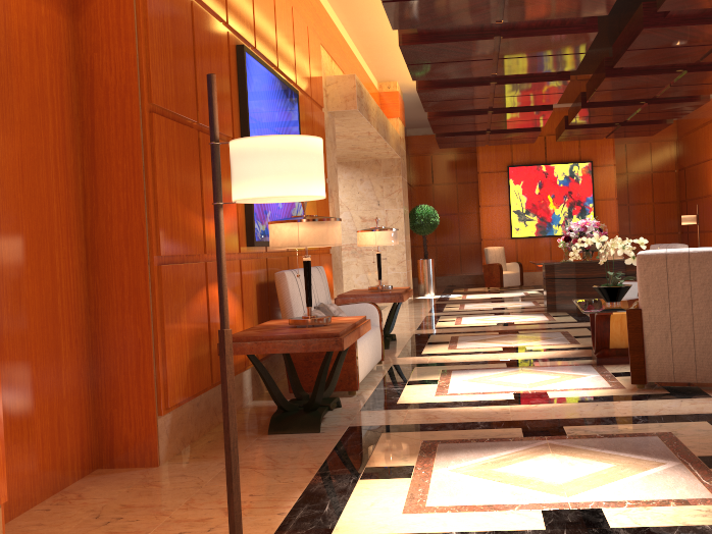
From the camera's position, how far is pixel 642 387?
20.2ft

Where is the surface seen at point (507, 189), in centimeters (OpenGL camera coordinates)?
(360, 185, -2126)

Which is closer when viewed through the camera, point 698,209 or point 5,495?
point 5,495

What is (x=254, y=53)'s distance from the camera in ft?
22.4

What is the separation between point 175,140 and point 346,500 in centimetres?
233

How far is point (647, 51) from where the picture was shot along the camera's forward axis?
1070 centimetres

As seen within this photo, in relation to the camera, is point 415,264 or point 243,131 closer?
point 243,131

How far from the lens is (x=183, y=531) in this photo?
3600 mm

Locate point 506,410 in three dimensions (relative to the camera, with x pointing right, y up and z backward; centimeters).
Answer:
(96, -91, -571)

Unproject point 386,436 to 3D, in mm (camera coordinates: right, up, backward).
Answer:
(172, -963, -5135)

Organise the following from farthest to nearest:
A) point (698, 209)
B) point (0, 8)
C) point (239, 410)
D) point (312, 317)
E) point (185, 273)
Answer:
point (698, 209) > point (239, 410) > point (312, 317) > point (185, 273) > point (0, 8)

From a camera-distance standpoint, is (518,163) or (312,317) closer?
(312,317)

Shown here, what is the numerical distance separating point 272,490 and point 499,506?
107 cm

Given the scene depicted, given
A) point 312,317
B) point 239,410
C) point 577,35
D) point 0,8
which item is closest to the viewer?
point 0,8

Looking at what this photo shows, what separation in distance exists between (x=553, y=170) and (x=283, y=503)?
18.1 meters

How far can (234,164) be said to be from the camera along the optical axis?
2865 millimetres

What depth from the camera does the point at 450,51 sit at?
10.3 meters

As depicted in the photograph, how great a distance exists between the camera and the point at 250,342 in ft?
17.0

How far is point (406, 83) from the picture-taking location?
56.1 ft

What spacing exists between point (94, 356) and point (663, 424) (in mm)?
3113

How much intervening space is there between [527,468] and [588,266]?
348 inches

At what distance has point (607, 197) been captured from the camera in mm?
20947

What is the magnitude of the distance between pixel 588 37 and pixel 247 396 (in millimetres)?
5811
